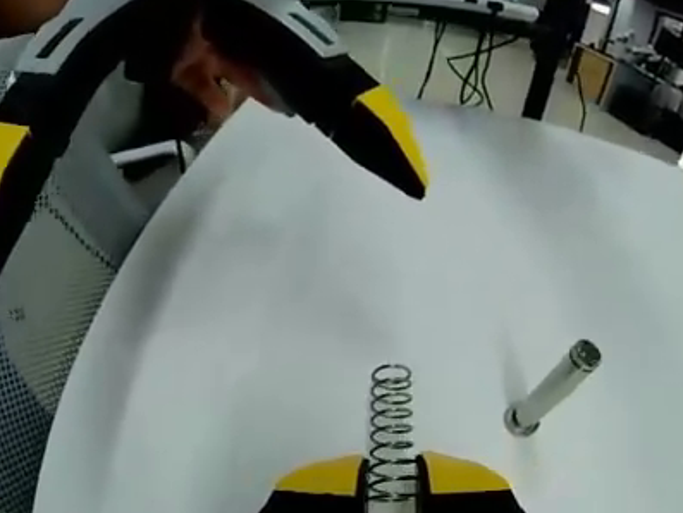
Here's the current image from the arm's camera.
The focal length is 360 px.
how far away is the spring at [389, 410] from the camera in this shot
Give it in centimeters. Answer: ~14.9 centimeters
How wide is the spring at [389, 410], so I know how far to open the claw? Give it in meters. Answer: ~0.018 meters
